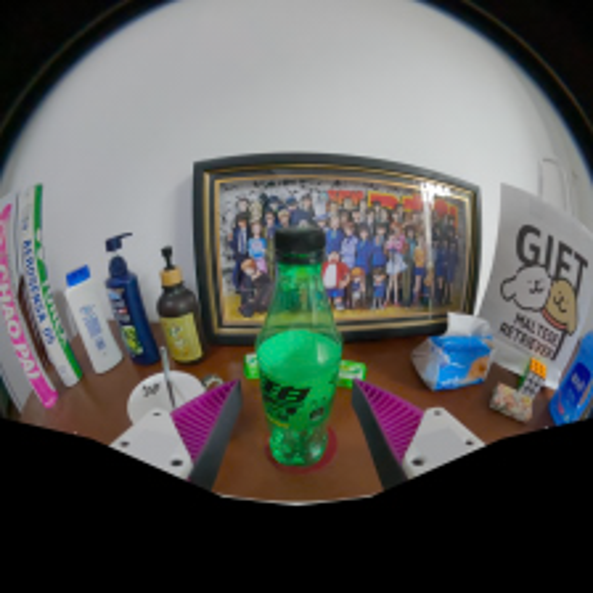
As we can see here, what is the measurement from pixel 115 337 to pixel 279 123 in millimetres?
619

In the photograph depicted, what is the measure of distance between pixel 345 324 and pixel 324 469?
0.28 m

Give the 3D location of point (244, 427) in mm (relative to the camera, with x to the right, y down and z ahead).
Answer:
(-70, 176, 268)

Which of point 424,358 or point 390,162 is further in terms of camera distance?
point 390,162

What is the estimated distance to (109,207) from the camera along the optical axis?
39.7cm

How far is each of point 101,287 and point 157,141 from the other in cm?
41.8

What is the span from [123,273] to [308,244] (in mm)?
350

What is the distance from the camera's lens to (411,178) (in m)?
0.37

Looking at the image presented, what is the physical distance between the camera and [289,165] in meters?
0.36

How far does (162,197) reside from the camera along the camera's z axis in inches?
16.09

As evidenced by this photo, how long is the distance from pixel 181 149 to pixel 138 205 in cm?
16.0

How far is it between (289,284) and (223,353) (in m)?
0.33

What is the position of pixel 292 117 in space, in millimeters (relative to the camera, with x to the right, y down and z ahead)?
(-9, -359, 364)

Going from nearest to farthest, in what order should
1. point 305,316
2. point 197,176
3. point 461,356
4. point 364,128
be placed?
point 305,316, point 461,356, point 197,176, point 364,128

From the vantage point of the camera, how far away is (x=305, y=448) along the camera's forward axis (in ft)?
0.64

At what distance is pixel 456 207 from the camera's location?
0.40 m

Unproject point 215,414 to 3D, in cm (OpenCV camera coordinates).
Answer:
(-4.3, 6.2, 10.5)

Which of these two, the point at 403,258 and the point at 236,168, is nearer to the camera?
the point at 236,168

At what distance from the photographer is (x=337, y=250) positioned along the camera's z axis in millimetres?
411

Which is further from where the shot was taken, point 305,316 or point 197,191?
point 197,191

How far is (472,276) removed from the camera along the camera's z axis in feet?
1.39

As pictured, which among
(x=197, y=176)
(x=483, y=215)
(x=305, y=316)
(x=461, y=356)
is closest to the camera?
(x=305, y=316)

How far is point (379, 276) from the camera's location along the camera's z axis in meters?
0.43
